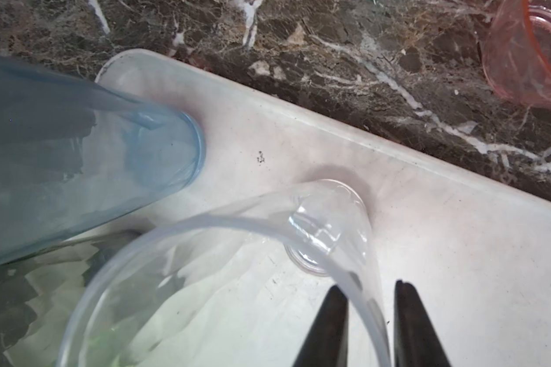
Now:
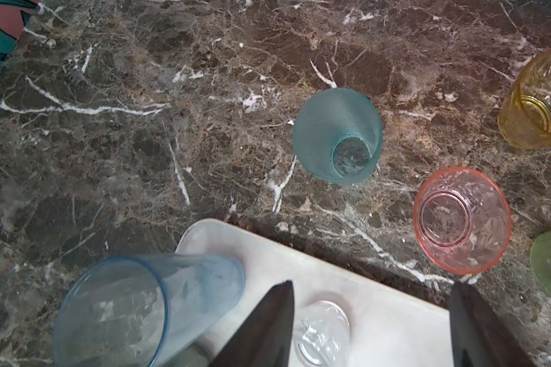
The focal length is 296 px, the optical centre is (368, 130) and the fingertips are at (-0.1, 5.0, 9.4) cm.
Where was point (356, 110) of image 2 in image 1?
out of view
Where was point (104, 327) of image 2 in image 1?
out of view
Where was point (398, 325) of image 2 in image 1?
[445, 214]
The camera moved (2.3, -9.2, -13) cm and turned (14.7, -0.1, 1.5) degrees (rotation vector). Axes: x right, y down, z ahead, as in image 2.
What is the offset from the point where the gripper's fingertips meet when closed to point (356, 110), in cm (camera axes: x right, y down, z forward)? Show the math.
Match in image 1: out of view, so can't triangulate
Estimated depth ≈ 26.3 cm
Right of the camera = (x - centre x) * depth / focal length = (356 - 368) * 26.3 / 296 = -1.1 cm
Down from the camera = (y - centre y) * depth / focal length = (110 - 130) * 26.3 / 296 = -1.8 cm
Offset = (right, down, depth) - fingertips = (-1.1, -1.8, 26.3) - (-0.1, 5.0, 9.4) = (-1.0, -6.8, 16.9) cm
Would closing now pinch that exact spot? no
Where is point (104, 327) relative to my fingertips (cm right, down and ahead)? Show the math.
Match in image 1: out of view, so can't triangulate
Estimated depth ≈ 20.8 cm
Right of the camera ≈ -18.7 cm
Down from the camera ≈ 13.0 cm
Offset = (right, down, depth) - fingertips = (-18.7, 13.0, 20.8) - (-0.1, 5.0, 9.4) = (-18.6, 8.0, 11.4) cm
Would closing now pinch that exact spot? no
